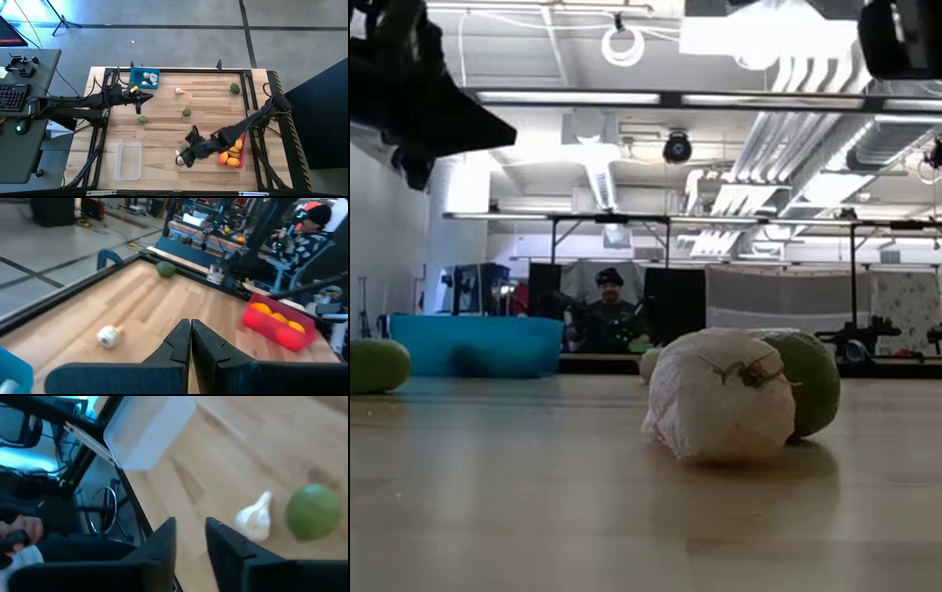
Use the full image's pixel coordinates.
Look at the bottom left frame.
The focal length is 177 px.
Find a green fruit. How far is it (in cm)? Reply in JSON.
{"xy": [312, 511], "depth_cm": 16.6}
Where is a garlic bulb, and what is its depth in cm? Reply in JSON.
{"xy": [255, 519], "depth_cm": 20.4}
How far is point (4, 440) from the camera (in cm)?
225.7
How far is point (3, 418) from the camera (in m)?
2.21
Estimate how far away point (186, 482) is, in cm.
31.5
